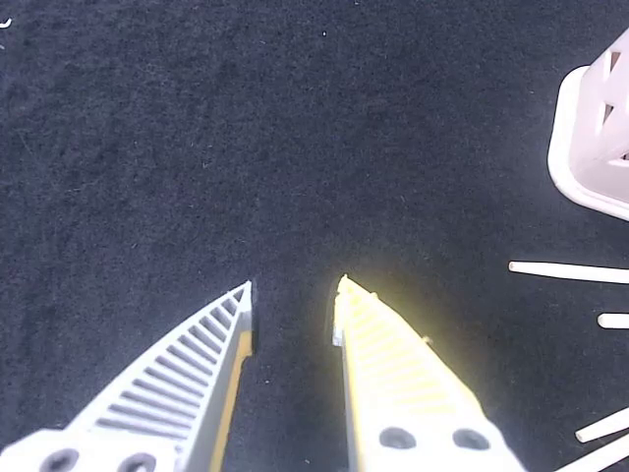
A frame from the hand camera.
The depth of the spot at (266, 387) is 6.2 inches.
Between the spot at (308, 219) and the spot at (219, 396), the object deeper in the scene is the spot at (308, 219).
The spot at (323, 417) sits 6.2 inches from the camera.
In this image, the depth of the spot at (412, 226) is roughly 7.1 inches.
The distance between the lens and the spot at (491, 83) is 8.0 inches.
The camera sees the spot at (397, 173) at a depth of 7.3 inches.
The spot at (397, 173) lies at a distance from the spot at (266, 387) of about 3.9 inches.
